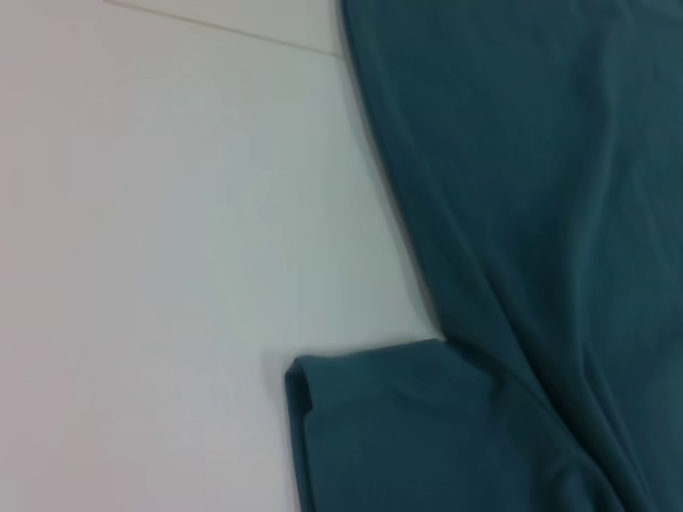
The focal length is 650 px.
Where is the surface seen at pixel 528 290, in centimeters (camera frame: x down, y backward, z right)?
(1.3, -28.2, 8.4)

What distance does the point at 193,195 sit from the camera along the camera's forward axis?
25.5cm

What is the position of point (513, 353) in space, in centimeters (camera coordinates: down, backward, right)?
(3.7, -25.9, 7.1)

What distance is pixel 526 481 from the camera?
23.6 cm

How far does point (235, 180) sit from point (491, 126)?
0.154m

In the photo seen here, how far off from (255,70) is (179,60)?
0.035m

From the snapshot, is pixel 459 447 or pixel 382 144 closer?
pixel 459 447

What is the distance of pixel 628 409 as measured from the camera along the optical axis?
26.9 cm

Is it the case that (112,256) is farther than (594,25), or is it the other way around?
(594,25)

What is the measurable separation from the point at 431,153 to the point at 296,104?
2.75 inches

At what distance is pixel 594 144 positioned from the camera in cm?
37.2

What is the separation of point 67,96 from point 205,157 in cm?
5.7

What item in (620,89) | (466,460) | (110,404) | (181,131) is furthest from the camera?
(620,89)

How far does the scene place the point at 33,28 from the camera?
0.270 metres

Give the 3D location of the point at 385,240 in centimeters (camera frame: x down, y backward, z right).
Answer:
(-0.9, -27.9, 2.2)

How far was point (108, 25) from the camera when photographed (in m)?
0.288

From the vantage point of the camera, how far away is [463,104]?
0.351 metres

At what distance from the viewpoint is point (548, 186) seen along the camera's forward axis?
1.100 ft

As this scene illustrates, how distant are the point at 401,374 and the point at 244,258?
0.074 metres

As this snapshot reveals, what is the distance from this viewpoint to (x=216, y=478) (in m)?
0.199

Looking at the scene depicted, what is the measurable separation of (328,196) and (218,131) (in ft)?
0.178

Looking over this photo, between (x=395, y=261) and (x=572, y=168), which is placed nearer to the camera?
(x=395, y=261)

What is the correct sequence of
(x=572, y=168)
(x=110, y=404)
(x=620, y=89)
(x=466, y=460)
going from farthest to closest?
(x=620, y=89), (x=572, y=168), (x=466, y=460), (x=110, y=404)
